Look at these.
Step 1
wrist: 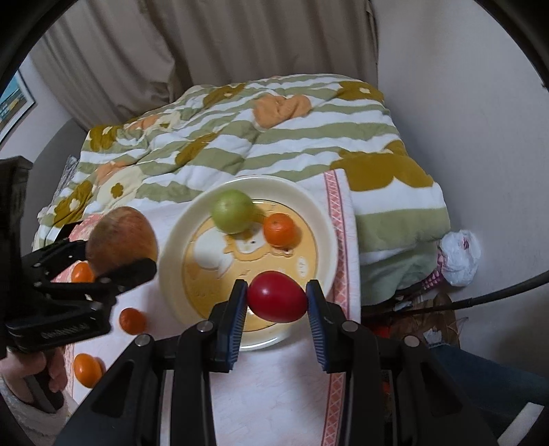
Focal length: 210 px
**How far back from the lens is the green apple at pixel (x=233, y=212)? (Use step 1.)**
8.7 in

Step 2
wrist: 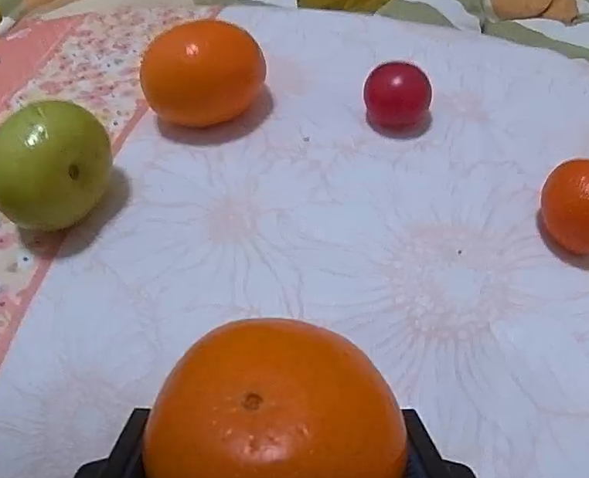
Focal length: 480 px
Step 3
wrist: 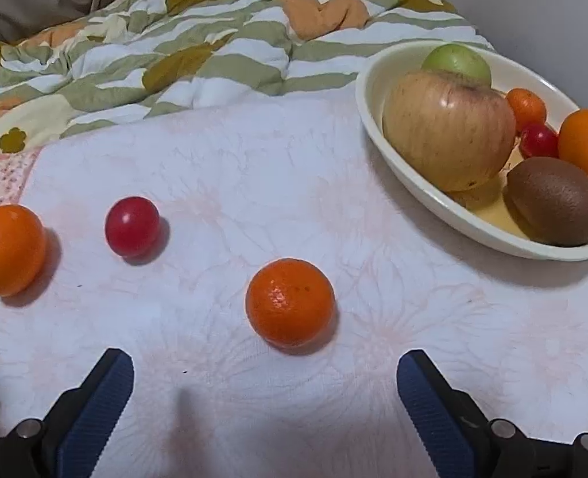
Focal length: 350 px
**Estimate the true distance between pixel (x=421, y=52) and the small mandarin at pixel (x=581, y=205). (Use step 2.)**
5.8 in

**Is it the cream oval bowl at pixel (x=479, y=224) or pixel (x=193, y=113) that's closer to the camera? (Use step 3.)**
the cream oval bowl at pixel (x=479, y=224)

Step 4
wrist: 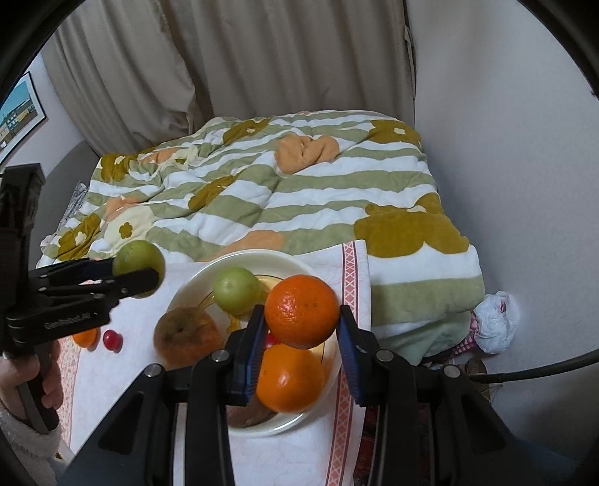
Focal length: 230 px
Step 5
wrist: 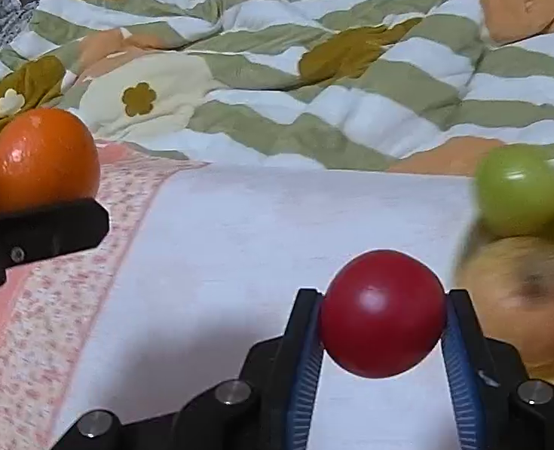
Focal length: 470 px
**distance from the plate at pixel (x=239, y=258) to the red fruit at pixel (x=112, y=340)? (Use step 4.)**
9.5 in

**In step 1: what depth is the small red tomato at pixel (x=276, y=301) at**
4.1 in

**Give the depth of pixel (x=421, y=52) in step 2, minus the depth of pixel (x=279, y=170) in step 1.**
-9.6 in

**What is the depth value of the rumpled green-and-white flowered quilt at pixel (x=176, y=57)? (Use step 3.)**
23.9 in

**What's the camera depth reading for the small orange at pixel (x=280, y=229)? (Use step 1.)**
8.5 in

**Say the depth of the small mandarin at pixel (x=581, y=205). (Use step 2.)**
6.0 in

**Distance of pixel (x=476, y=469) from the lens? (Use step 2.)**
4.8 in

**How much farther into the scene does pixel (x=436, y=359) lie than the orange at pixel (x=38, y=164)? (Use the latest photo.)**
4.3 in

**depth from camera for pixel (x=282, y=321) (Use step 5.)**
11.9 in

